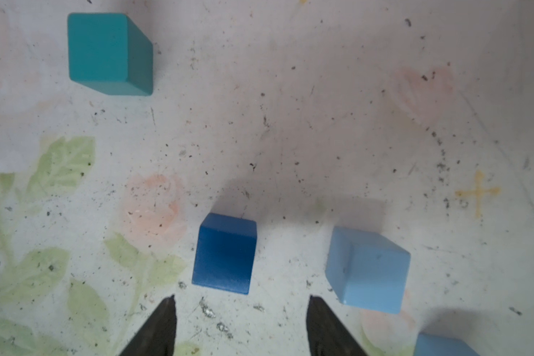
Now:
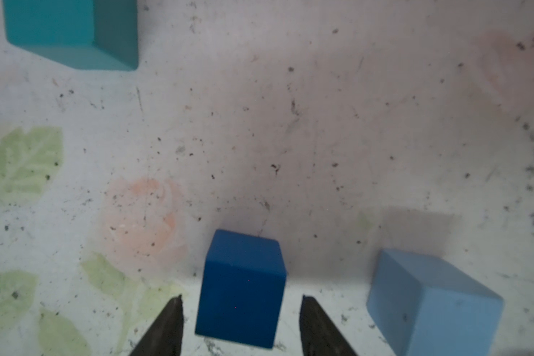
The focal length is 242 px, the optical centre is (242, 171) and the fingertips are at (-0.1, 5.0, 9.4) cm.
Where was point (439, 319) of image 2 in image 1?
[366, 269]
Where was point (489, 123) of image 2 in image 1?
[407, 132]
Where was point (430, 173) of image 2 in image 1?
[367, 169]
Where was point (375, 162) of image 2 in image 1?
[326, 161]
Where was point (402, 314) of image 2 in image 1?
[342, 268]
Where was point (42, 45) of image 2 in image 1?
[93, 81]
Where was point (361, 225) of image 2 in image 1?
[318, 209]
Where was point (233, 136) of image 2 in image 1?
[221, 142]
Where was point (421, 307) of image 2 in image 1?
[353, 260]
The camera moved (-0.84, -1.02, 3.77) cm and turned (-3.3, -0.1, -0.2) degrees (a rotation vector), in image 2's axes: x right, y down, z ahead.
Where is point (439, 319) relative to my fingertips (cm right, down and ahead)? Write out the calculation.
Same point in image 1: (366, 269)
Lens distortion: small
Without the rotation = (366, 269) rotated by (3.3, 0.1, 0.2) degrees = (364, 254)
Disparity in x = 364 - 439 = -75 px
Pixels from centre = 364 - 242 = 122 px
Depth = (focal length · move right - pixels from centre · move ahead) / disparity = (242 · (-0.84) - 122 · 3.77) / (-75) = (-203.28 - 459.94) / (-75) = -663.22 / (-75) = 8.8 cm
Right of the camera ≈ 7.2 cm
Down from the camera ≈ 5.0 cm
From the fingertips = (right, down, depth) - fingertips = (7.2, 5.0, 8.8) - (-0.1, 5.0, 9.4) = (7.3, 0.0, -0.6) cm
Would closing now pinch that exact spot? no
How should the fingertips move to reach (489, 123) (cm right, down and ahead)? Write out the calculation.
Same point in image 1: (407, 132)
Lens distortion: small
Without the rotation = (407, 132) rotated by (3.3, 0.1, 0.2) degrees = (410, 118)
Disparity in x = 410 - 489 = -79 px
Pixels from centre = 410 - 242 = 168 px
Depth = (focal length · move right - pixels from centre · move ahead) / disparity = (242 · (-0.84) - 168 · 3.77) / (-79) = (-203.28 - 633.36) / (-79) = -836.64 / (-79) = 10.6 cm
Right of the camera = (x - centre x) · depth / focal length = (489 - 242) · 10.6 / 242 = 10.8 cm
Down from the camera = (y - centre y) · depth / focal length = (123 - 171) · 10.6 / 242 = -2.1 cm
From the fingertips = (right, down, depth) - fingertips = (10.8, -2.1, 10.6) - (-0.1, 5.0, 9.4) = (10.9, -7.1, 1.2) cm
Would closing now pinch that exact spot? no
